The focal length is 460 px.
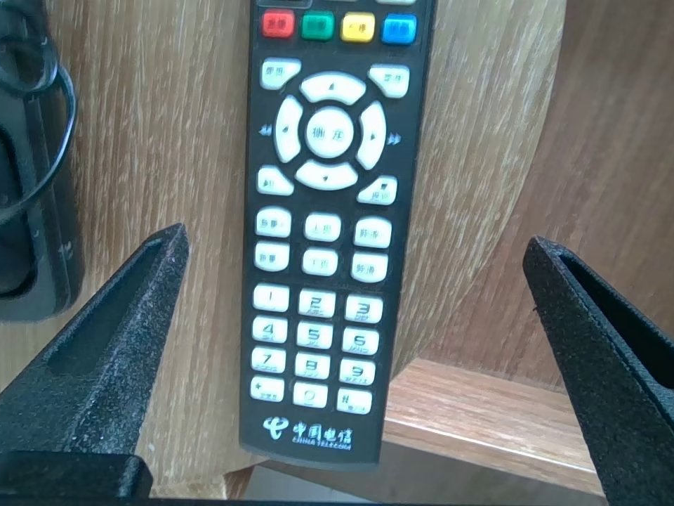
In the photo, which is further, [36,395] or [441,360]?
[441,360]

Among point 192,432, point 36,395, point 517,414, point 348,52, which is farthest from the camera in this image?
point 517,414

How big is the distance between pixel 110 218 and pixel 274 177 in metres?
0.071

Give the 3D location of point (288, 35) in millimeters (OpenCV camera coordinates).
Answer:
(-13, -59, 123)

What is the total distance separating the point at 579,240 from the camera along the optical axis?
0.248m

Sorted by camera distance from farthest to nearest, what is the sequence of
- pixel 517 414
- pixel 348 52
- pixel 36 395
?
pixel 517 414 > pixel 348 52 > pixel 36 395

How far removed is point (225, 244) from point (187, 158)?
32 mm

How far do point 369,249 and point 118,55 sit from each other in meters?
0.104

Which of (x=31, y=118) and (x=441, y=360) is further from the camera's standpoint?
(x=441, y=360)

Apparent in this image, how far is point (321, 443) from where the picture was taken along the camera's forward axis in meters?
0.153

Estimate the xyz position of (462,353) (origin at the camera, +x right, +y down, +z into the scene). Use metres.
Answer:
(0.075, 0.060, 0.276)

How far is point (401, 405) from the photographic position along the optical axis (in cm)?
23.3

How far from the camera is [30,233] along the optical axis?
132 mm

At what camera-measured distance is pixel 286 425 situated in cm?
15.3

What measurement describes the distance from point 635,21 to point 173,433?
276 millimetres

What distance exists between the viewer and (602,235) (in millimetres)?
245

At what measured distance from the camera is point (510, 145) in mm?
141

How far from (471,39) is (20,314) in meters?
0.162

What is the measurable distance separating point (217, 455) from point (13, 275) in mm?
106

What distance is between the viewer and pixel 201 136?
151 mm

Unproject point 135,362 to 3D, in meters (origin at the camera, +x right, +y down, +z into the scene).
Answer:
(-0.040, 0.022, 0.089)

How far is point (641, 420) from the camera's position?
2.94 inches
